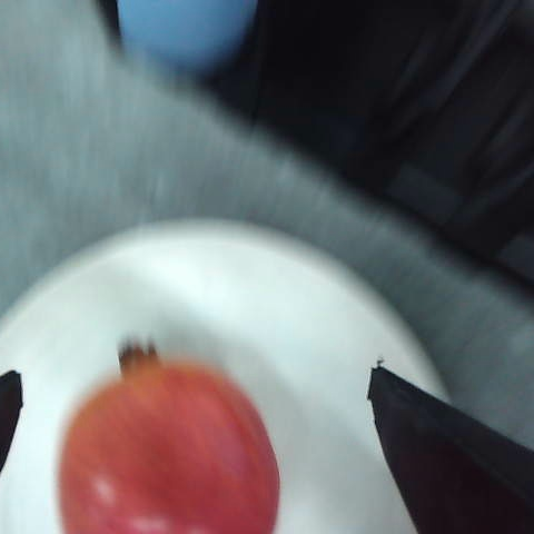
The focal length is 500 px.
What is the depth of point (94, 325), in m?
0.232
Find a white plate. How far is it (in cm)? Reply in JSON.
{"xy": [237, 295], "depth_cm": 22.6}
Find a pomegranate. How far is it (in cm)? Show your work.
Position in the image: (168, 453)
Edge pixels: (65, 439), (268, 439)
Apparent size = 268 - 65 = 203 px
Actual size ≈ 7.4 cm
Distance = focal length * actual size / apparent size = 500 * 7.4 / 203 = 18.2 cm
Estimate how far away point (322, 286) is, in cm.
20.9
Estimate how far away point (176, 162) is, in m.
0.263
